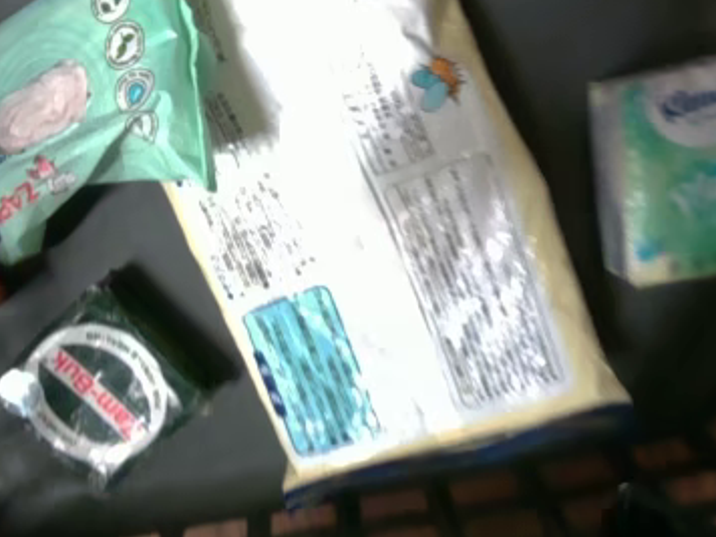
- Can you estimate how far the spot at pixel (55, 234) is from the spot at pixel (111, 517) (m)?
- The distance is about 0.121 m.
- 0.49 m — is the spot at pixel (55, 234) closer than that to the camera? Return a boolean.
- True
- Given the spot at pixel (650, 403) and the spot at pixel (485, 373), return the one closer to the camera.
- The spot at pixel (485, 373) is the nearer one.
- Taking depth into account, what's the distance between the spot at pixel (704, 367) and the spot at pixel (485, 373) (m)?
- ~0.101 m
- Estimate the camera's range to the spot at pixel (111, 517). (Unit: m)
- That's 0.261 m.
